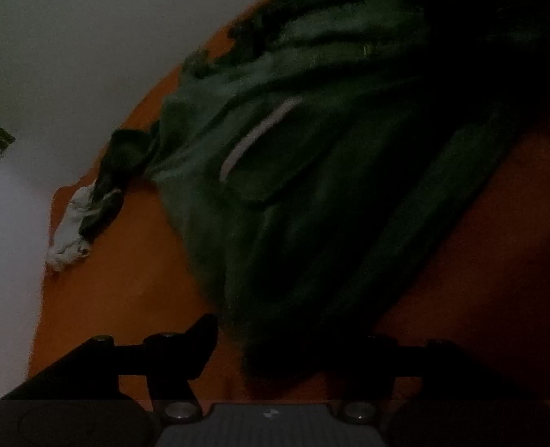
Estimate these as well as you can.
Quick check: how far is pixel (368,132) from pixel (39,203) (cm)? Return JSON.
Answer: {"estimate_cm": 124.3}
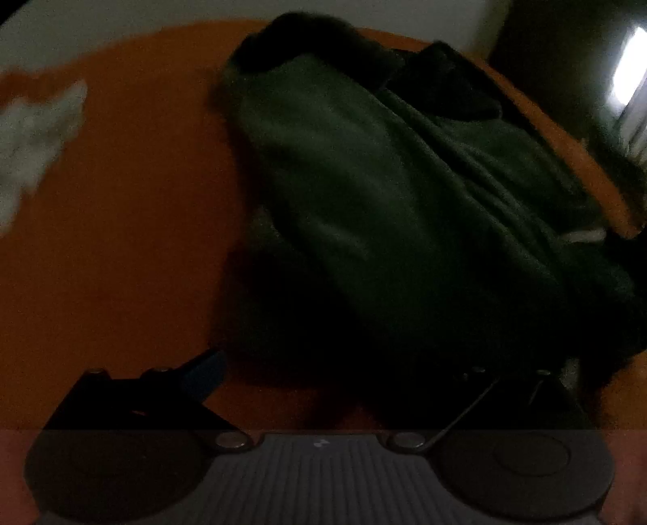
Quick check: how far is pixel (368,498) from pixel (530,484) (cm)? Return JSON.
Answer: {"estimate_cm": 3.3}
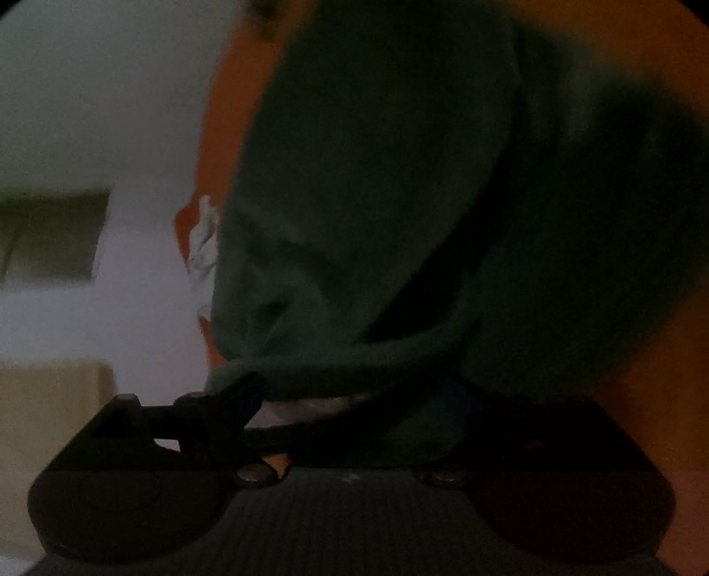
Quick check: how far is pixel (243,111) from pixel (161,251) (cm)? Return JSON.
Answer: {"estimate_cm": 86.7}
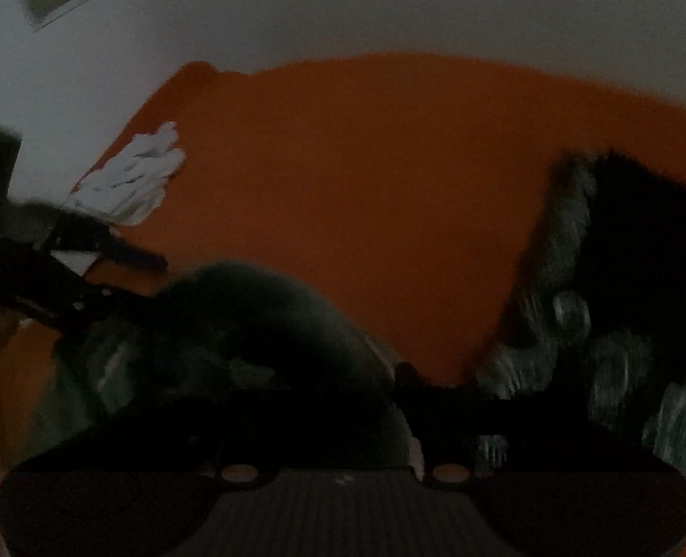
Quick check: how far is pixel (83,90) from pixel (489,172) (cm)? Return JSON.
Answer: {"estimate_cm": 92.6}
